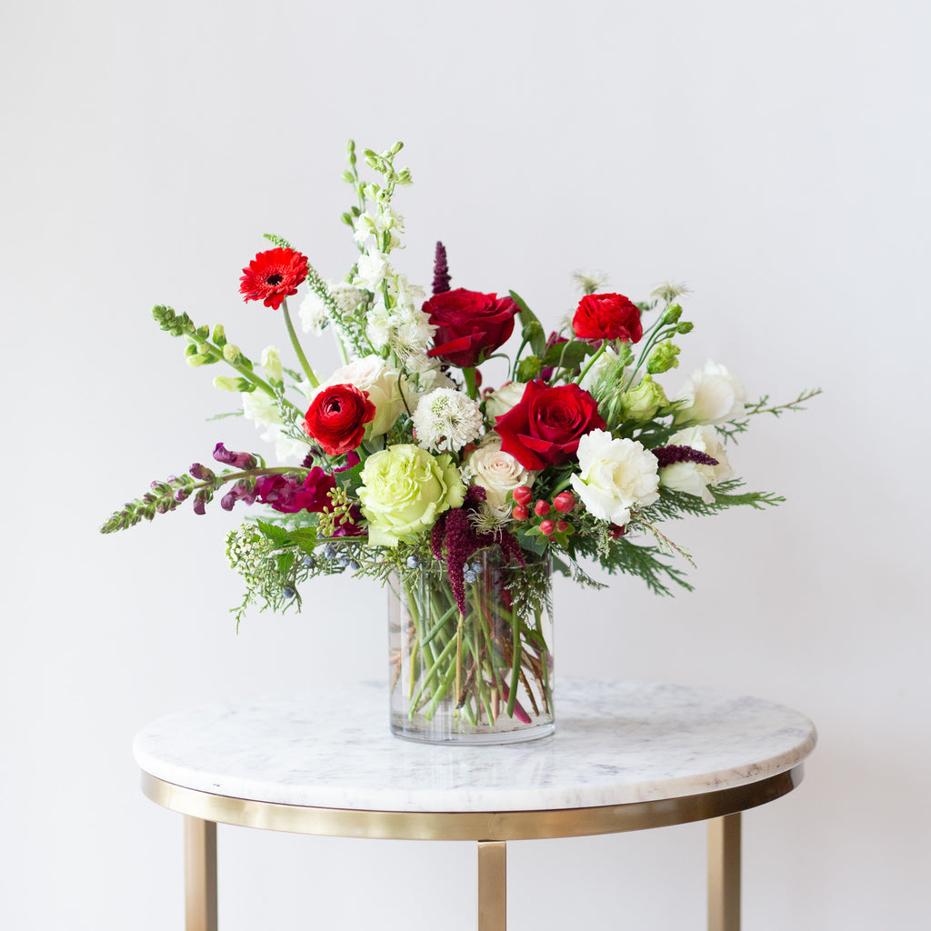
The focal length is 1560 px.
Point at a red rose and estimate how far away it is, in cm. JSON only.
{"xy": [547, 424], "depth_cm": 118.1}
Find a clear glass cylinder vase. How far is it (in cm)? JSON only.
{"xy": [472, 653], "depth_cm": 125.6}
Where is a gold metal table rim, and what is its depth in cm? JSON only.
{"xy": [468, 819], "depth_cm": 110.6}
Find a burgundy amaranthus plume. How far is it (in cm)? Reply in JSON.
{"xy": [467, 541], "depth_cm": 120.1}
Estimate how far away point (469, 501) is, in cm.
121.1
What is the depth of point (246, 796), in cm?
113.7
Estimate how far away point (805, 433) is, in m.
1.65
